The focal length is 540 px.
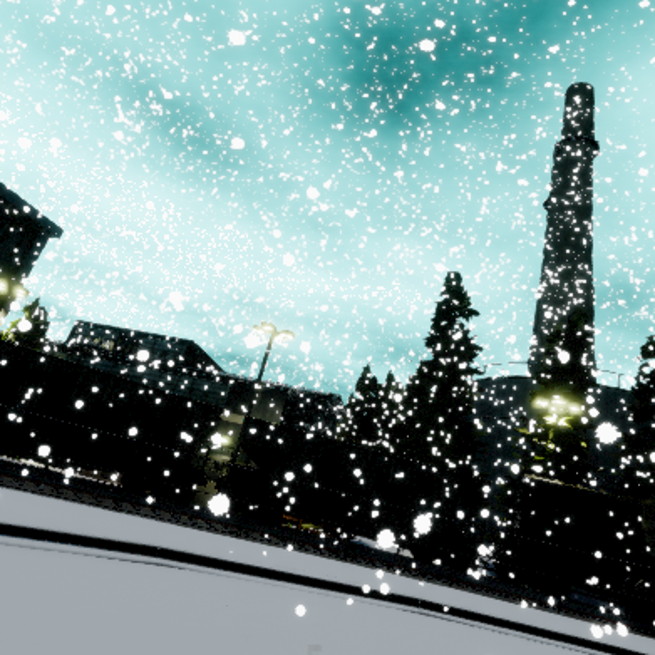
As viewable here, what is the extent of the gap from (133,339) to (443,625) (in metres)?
35.7

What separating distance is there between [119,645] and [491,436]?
37.7 m

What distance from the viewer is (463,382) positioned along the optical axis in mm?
37562

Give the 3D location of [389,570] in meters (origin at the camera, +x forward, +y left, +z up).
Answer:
(21.24, -2.42, -8.72)

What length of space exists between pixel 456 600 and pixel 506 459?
81.9 feet

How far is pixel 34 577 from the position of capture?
800 centimetres

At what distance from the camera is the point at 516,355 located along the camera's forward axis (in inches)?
487

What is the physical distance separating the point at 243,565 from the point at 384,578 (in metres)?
5.88

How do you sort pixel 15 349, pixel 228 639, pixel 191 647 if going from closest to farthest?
pixel 191 647
pixel 228 639
pixel 15 349

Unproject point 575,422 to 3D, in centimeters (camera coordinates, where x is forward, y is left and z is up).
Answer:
(3175, -1471, -537)

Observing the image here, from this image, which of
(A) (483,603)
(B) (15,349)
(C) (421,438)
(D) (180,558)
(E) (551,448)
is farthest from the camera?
(C) (421,438)

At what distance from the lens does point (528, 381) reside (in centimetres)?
3977

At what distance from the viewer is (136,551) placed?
37.5ft

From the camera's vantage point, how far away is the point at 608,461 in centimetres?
3596

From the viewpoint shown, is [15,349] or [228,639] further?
[15,349]

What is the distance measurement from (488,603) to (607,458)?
2335 centimetres

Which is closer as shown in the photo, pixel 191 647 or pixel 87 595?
pixel 191 647

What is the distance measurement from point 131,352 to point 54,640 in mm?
39165

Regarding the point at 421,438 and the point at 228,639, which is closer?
the point at 228,639

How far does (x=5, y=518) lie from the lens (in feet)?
33.1

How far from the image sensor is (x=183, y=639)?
679cm

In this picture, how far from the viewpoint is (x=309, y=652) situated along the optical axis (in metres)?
7.60

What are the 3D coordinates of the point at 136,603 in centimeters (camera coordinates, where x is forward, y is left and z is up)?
(791, 247, -355)
